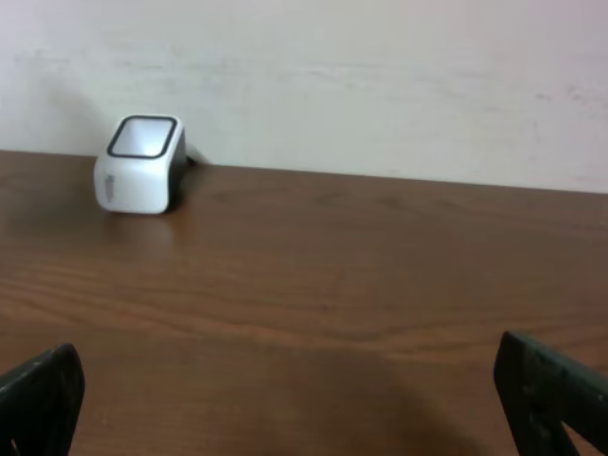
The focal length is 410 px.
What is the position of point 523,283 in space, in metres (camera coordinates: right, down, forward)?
(0.211, 0.053, 0.407)

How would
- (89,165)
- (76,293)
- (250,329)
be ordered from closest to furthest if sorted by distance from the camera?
1. (250,329)
2. (76,293)
3. (89,165)

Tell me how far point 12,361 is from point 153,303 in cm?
10.9

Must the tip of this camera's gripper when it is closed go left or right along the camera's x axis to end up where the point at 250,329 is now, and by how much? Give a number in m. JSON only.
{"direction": "left", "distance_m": 0.038}

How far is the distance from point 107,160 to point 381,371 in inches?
14.43

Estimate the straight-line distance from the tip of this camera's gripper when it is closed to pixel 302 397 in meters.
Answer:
0.201

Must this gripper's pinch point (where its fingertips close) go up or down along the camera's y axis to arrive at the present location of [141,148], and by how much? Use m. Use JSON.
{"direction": "up", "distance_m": 0.128}

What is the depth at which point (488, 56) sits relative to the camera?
0.519 m

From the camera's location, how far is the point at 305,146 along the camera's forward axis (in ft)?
1.944

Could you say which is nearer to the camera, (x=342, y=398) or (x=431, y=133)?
(x=342, y=398)

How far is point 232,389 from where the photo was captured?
11.03 inches

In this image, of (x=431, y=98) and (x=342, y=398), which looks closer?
(x=342, y=398)

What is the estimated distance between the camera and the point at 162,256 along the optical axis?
408 mm

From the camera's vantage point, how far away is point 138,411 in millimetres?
261

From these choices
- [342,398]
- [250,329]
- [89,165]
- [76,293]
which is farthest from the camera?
[89,165]

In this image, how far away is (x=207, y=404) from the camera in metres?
0.269

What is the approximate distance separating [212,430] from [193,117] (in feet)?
1.465

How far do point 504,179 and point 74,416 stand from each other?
62.2cm

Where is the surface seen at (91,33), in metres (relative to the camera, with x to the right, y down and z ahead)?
(-0.285, -0.262, 0.531)

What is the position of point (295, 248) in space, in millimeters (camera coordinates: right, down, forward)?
(-9, 22, 433)

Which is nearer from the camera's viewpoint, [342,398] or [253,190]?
[342,398]

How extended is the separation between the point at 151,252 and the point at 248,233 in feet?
0.344

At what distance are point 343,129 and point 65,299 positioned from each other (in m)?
0.404

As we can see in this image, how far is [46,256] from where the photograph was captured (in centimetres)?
39.5

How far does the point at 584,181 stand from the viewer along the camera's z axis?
594mm

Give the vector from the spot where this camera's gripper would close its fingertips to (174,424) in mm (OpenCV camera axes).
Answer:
(-76, 90, 160)

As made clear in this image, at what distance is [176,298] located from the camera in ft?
1.170
